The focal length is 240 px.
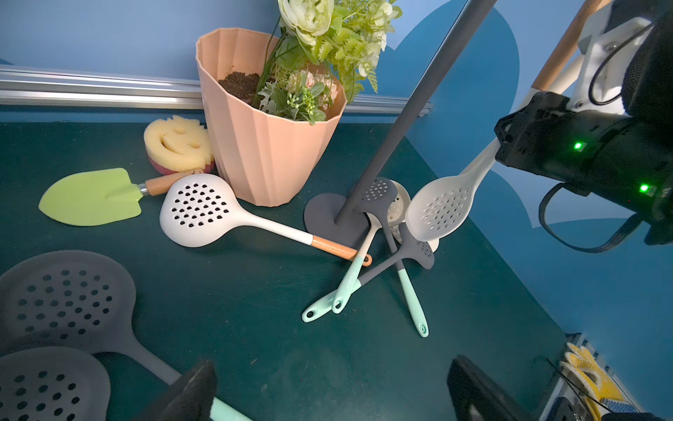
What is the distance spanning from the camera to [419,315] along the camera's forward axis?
0.40 meters

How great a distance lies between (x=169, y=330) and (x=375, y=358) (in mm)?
277

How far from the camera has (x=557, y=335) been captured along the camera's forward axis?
534 millimetres

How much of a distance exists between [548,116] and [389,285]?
0.990 feet

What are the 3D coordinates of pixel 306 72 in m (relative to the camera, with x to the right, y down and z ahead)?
(-0.032, -0.177, 0.286)

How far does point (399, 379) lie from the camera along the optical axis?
350mm

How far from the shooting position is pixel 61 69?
311 mm

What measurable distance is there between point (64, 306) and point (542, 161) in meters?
0.49

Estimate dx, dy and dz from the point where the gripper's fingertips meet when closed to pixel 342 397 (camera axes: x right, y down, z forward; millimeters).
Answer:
(15, 157, 215)

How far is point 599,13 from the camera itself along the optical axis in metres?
0.21

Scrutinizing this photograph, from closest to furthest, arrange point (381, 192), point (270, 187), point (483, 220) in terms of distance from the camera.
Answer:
point (270, 187) < point (381, 192) < point (483, 220)

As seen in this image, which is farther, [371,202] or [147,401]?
[371,202]

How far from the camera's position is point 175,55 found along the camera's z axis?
360mm

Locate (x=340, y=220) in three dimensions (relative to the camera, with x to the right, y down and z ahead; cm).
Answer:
(1.5, -1.3, 44.1)

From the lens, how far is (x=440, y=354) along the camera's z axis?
0.40 meters

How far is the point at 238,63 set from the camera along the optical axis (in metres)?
0.36

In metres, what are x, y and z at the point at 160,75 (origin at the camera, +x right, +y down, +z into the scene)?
(-0.270, -0.225, 0.369)

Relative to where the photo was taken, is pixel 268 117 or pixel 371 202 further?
pixel 371 202

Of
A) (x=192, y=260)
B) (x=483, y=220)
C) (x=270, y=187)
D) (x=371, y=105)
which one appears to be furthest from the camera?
(x=483, y=220)

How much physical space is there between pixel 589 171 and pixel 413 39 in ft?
1.69

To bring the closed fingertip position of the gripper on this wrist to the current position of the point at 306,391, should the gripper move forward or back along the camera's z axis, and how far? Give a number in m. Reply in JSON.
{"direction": "forward", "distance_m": 0.204}

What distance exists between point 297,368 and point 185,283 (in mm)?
177

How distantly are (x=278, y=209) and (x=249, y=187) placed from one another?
0.07m

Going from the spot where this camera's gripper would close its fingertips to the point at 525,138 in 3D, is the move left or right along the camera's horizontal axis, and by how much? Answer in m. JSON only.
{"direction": "right", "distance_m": 0.194}

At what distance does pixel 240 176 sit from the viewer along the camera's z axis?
1.142 ft

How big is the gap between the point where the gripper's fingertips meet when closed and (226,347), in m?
0.25

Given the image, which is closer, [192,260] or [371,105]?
[192,260]
